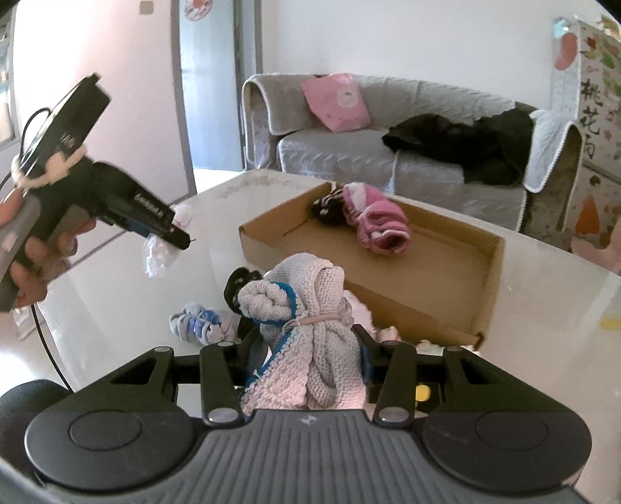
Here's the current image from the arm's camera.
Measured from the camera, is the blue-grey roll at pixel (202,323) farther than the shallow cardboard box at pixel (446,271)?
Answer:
No.
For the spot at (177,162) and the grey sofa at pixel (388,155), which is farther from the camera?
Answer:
The spot at (177,162).
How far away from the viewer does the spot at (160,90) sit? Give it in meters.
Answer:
Around 1.23 m.
